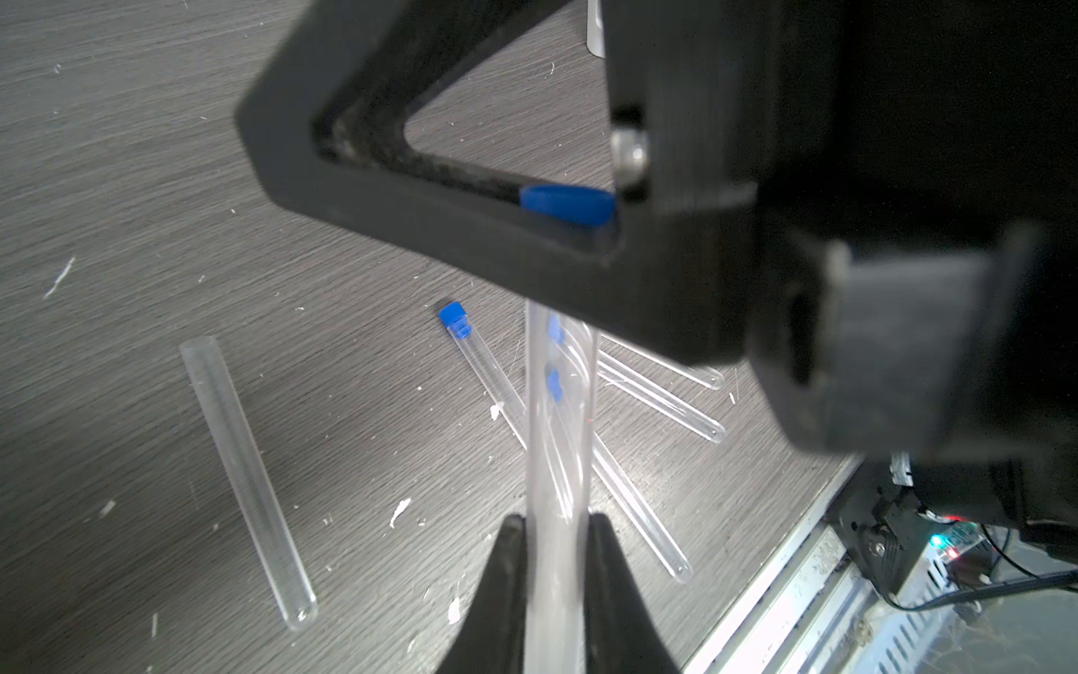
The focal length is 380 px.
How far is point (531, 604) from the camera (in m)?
0.08
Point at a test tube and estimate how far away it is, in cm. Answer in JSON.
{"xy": [204, 361], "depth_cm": 19.9}
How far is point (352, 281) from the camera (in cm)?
23.7
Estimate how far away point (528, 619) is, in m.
0.08
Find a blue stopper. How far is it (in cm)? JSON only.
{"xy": [455, 317], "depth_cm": 23.7}
